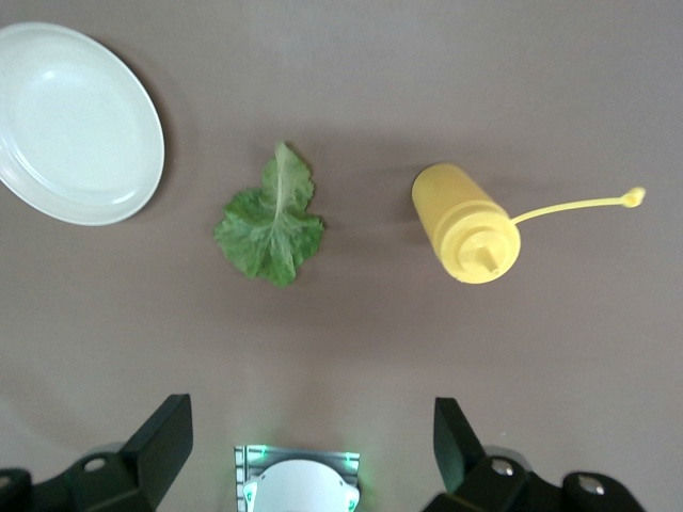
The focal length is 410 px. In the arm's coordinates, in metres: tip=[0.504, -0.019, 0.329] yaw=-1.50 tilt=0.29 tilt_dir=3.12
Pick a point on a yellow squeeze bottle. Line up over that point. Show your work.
Yellow squeeze bottle: pixel (473, 234)
Spot straight below the gripper: (338, 194)
Offset right in the picture ≈ 0.104 m
Offset up in the picture ≈ 0.015 m, ignoring height (the point only appears below the landing spot because of the viewpoint)
Picture right, in the arm's axes = (cos(yaw), sin(yaw)) = (cos(-1.50), sin(-1.50)) = (0.071, -0.997)
Picture up, in the arm's axes = (-sin(yaw), cos(yaw)) = (0.997, 0.071)
Move = offset right * picture right + offset up * picture up = 0.104 * (0.071, -0.997) + 0.015 * (0.997, 0.071) = (0.022, -0.103) m
New position = tip + move = (0.504, -0.019) + (0.022, -0.103) = (0.526, -0.122) m
Distance to move = sqrt(0.022^2 + (-0.103)^2) = 0.105 m
Lined up to begin with (within 0.02 m)? 0.105 >= 0.02, so no
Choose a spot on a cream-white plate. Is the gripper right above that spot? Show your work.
Cream-white plate: pixel (81, 136)
Spot straight below the gripper: (338, 194)
Offset right in the picture ≈ -0.278 m
Offset up in the picture ≈ 0.070 m
Picture right, in the arm's axes = (cos(yaw), sin(yaw)) = (cos(-1.50), sin(-1.50)) = (0.071, -0.997)
Picture up, in the arm's axes = (-sin(yaw), cos(yaw)) = (0.997, 0.071)
Move = offset right * picture right + offset up * picture up = -0.278 * (0.071, -0.997) + 0.070 * (0.997, 0.071) = (0.050, 0.282) m
New position = tip + move = (0.504, -0.019) + (0.050, 0.282) = (0.554, 0.263) m
Distance to move = sqrt(0.050^2 + 0.282^2) = 0.286 m
Lined up (within 0.02 m)? 0.286 >= 0.02, so no
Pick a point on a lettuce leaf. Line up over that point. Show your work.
Lettuce leaf: pixel (267, 234)
Spot straight below the gripper: (338, 194)
Offset right in the picture ≈ -0.082 m
Offset up in the picture ≈ -0.040 m
Picture right, in the arm's axes = (cos(yaw), sin(yaw)) = (cos(-1.50), sin(-1.50)) = (0.071, -0.997)
Picture up, in the arm's axes = (-sin(yaw), cos(yaw)) = (0.997, 0.071)
Move = offset right * picture right + offset up * picture up = -0.082 * (0.071, -0.997) + (-0.040) * (0.997, 0.071) = (-0.046, 0.079) m
New position = tip + move = (0.504, -0.019) + (-0.046, 0.079) = (0.458, 0.060) m
Distance to move = sqrt((-0.046)^2 + 0.079^2) = 0.091 m
Lined up to begin with (within 0.02 m)? 0.091 >= 0.02, so no
